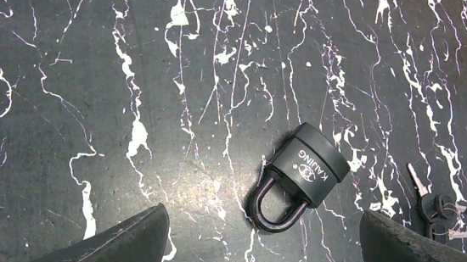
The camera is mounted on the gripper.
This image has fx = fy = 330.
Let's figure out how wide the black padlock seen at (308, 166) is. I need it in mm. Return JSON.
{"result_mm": 52}

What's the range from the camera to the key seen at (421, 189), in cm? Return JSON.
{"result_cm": 33.6}

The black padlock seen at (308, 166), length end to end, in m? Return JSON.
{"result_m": 0.088}

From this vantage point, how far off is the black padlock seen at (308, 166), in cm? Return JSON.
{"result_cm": 26.3}

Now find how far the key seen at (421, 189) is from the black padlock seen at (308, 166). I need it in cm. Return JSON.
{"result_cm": 14.6}

